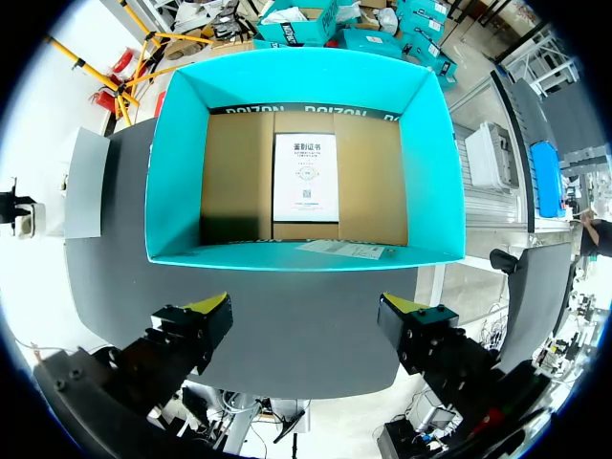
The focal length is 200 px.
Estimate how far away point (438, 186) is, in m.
0.25
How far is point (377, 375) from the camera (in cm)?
35.7
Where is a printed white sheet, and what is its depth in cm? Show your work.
Pixel: (306, 176)
Opposite edges: (273, 178), (338, 178)
Size in pixels = 338 − 273 = 65 px
True size ≈ 11.3 cm
Depth = focal length × true size / size in pixels = 200 × 11.3 / 65 = 34.8 cm
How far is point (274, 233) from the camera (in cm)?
34.7
